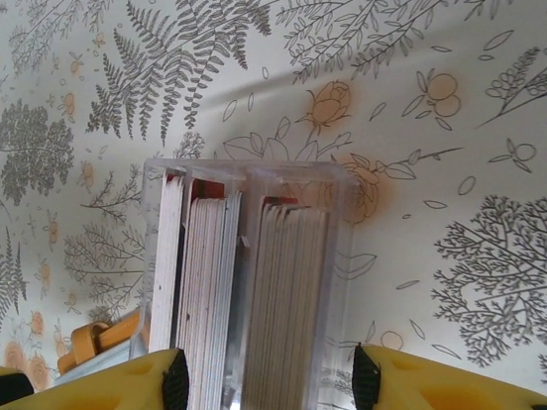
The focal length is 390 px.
The photo places the surface at (94, 276) at a depth of 260 millimetres.
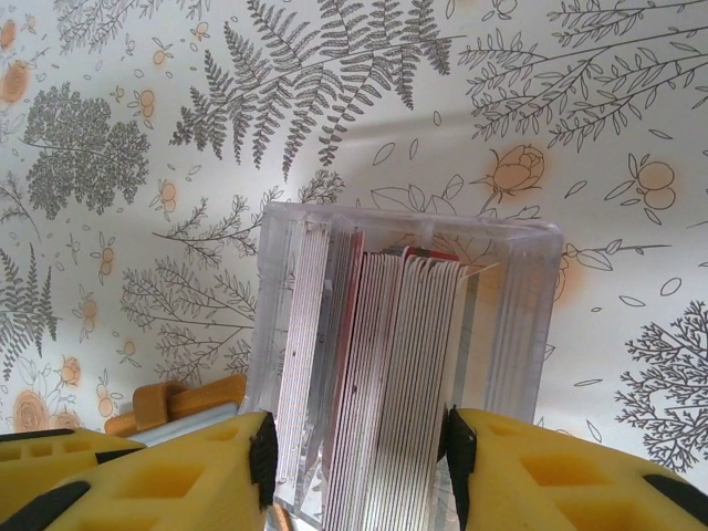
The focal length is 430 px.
The photo places the surface at (242, 18) at a depth of 222 millimetres.
